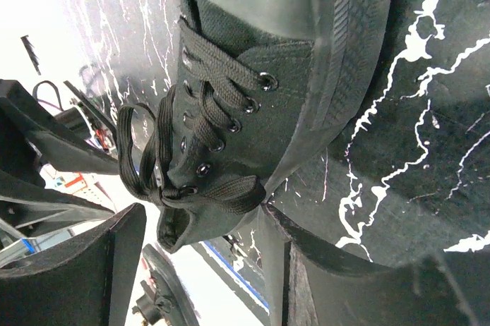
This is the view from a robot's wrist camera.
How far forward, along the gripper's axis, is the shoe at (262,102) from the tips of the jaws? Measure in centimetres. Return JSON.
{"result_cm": 2.0}
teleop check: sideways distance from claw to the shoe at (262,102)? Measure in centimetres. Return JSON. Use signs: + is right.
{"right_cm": 2.7}
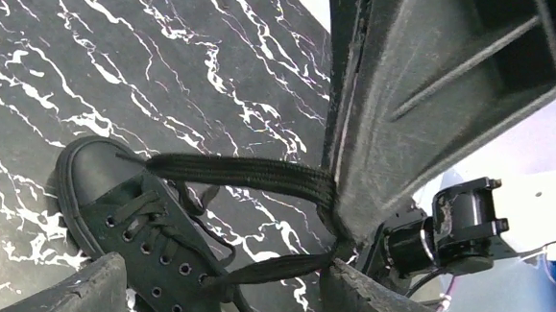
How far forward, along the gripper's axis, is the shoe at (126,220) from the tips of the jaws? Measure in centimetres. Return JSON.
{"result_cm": 11.4}
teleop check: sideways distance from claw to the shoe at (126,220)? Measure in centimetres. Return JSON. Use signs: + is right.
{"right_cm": -7.4}
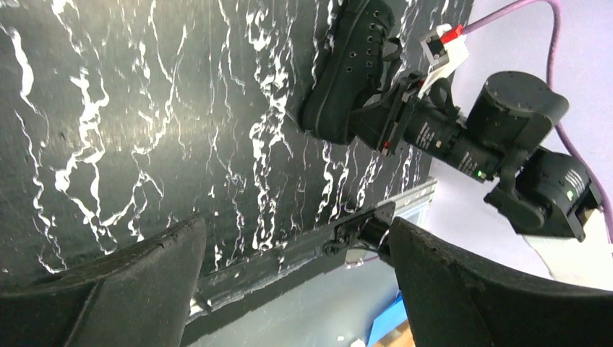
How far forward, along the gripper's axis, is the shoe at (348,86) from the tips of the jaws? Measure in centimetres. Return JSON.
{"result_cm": 28.7}
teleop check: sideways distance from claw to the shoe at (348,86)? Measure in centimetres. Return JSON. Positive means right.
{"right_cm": 6.7}
